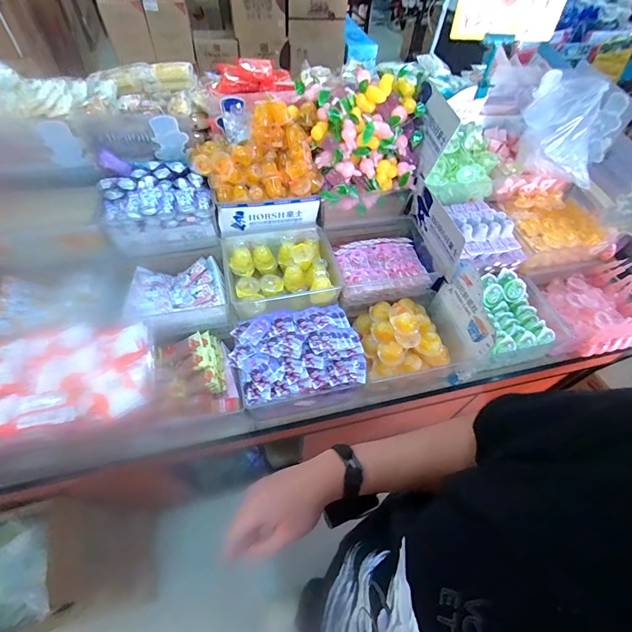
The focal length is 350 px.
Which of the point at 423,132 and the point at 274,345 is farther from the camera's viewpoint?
the point at 423,132

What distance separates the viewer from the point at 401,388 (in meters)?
0.999

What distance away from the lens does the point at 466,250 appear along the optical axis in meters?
1.031

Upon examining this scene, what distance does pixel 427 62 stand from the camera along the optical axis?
3.676 feet

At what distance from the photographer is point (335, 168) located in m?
0.991

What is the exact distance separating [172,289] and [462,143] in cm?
104.3

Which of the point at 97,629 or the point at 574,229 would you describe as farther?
the point at 97,629

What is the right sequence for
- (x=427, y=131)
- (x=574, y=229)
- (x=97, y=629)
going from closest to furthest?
1. (x=427, y=131)
2. (x=574, y=229)
3. (x=97, y=629)

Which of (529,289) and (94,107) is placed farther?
(529,289)

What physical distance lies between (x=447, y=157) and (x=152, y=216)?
907 millimetres

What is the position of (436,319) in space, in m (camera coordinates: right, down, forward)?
(0.378, 0.010, 1.091)

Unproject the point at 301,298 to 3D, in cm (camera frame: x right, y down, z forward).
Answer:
(-4.1, -5.1, 99.8)

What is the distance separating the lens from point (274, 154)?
1005 mm

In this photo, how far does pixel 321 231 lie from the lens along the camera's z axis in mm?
1056

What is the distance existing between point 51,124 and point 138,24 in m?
1.844

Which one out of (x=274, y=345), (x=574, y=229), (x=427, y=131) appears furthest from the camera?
(x=574, y=229)

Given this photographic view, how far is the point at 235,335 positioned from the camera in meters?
0.909

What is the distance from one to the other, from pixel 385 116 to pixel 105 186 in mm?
802

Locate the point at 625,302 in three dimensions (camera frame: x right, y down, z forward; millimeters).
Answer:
(929, -41, 1046)

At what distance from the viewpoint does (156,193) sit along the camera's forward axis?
0.937 metres

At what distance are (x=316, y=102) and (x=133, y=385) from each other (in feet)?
2.886

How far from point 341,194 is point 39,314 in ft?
2.775

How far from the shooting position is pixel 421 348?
0.935 metres
